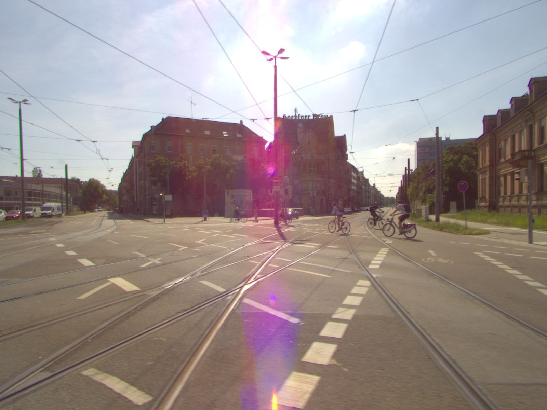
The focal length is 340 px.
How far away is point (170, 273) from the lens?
306 inches

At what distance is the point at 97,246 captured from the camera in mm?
13157

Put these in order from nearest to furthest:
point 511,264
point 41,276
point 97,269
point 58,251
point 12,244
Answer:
point 41,276
point 97,269
point 511,264
point 58,251
point 12,244

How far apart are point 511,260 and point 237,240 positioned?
10.7m

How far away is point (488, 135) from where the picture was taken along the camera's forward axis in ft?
151

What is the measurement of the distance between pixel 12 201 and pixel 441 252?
82828mm

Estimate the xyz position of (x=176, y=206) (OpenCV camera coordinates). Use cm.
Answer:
(-1932, 20, 6621)

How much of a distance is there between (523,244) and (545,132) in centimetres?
2460

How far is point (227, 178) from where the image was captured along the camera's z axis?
61.5 m

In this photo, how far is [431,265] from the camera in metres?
8.79

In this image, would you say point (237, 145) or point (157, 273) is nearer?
point (157, 273)

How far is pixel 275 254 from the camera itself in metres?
11.0

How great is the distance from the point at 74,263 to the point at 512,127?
152 ft

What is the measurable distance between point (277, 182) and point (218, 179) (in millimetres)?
43388

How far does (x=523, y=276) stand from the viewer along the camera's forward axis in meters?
7.61

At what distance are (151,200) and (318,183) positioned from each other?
122 feet

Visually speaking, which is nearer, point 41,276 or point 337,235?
point 41,276

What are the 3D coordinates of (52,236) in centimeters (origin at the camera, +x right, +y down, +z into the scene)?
(-1235, 171, 1851)

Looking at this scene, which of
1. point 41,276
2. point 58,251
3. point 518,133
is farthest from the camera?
point 518,133

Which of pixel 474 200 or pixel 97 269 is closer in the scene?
pixel 97 269

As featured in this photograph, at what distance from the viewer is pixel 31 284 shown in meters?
6.70

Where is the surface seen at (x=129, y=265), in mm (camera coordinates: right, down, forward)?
(-3826, 1558, 8831)

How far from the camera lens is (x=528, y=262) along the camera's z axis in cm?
983
